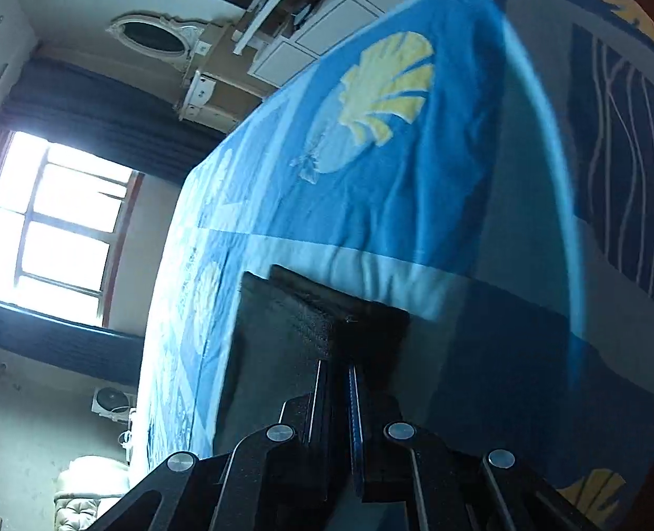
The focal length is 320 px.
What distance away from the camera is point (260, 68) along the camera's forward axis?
1.587m

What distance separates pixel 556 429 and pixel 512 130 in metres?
0.115

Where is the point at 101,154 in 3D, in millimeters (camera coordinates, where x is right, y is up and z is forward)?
(-2087, 1065, 2293)

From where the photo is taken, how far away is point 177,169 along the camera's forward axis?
2.668 metres

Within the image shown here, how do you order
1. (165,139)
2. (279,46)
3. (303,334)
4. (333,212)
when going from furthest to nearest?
(165,139), (279,46), (333,212), (303,334)

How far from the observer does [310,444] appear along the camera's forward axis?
0.074m

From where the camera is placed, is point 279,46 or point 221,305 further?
point 279,46

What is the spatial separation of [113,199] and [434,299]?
11.186 ft

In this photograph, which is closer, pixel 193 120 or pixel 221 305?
pixel 221 305

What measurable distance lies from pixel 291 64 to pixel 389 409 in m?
1.821

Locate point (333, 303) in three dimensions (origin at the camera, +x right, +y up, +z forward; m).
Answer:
(0.003, -0.018, 0.149)

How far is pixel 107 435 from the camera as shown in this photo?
6.405 feet

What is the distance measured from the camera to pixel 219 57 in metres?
1.697

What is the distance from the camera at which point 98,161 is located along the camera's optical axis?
8.213 ft

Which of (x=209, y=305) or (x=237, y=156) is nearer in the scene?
(x=209, y=305)

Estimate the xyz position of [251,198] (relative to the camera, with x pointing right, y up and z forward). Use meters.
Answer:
(-0.088, 0.078, 0.361)

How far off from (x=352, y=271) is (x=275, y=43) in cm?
165.3

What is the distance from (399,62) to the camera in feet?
0.616

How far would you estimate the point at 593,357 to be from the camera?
68 millimetres

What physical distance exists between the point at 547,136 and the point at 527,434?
0.109 m

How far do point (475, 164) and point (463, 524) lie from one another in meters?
0.129

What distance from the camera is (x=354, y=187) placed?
192 mm

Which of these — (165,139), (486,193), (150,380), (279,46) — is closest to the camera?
(486,193)
